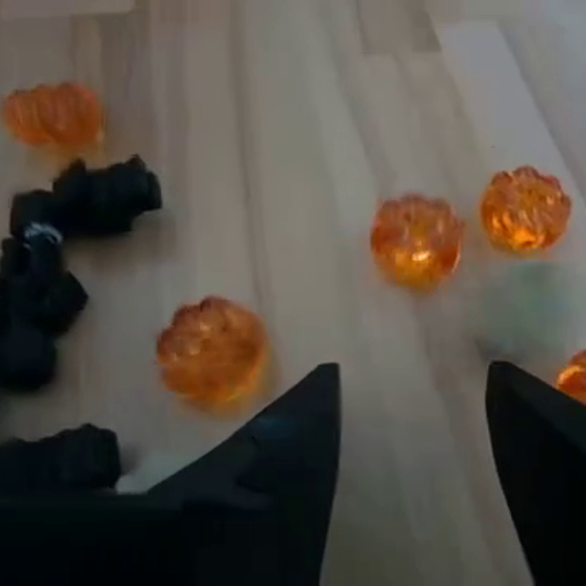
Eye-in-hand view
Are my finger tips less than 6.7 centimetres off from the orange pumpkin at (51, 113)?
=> no
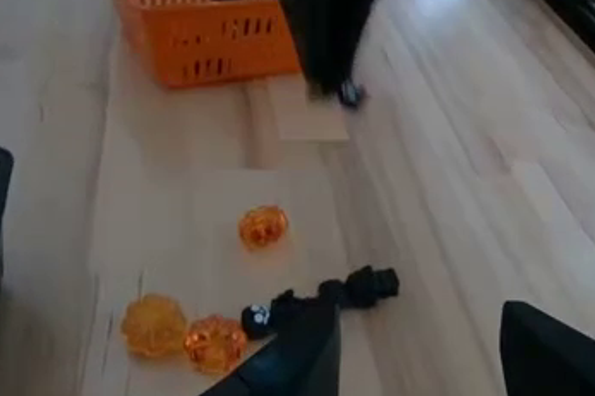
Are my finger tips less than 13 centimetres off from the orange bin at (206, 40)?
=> no
